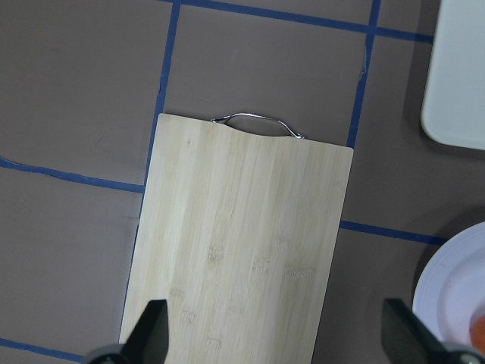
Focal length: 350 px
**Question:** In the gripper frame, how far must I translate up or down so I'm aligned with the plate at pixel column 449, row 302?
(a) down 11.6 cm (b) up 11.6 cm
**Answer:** a

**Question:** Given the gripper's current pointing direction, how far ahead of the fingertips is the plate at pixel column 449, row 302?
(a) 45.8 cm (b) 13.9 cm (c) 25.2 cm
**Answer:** c

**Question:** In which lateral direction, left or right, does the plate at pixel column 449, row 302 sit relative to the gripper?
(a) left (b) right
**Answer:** b

